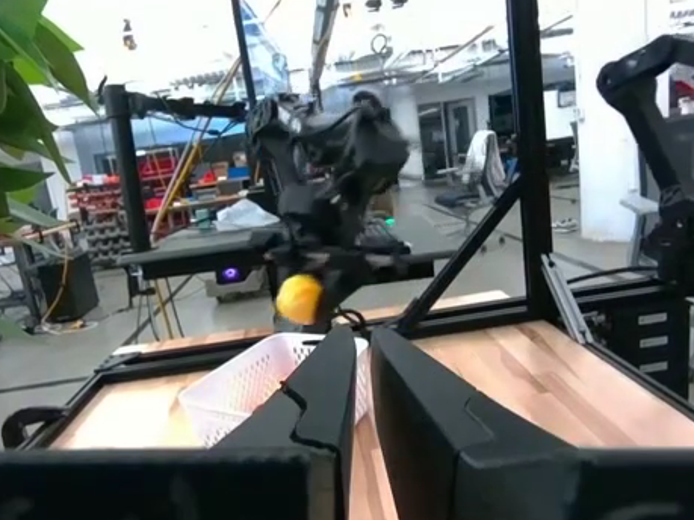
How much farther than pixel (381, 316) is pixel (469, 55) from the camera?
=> Approximately 404.7 centimeters.
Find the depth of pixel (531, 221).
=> That's 76.8 centimeters.
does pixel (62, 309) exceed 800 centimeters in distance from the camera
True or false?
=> false
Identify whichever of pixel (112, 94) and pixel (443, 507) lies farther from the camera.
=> Pixel (112, 94) is farther.
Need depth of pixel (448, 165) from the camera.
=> Roughly 509.2 centimeters from the viewpoint.
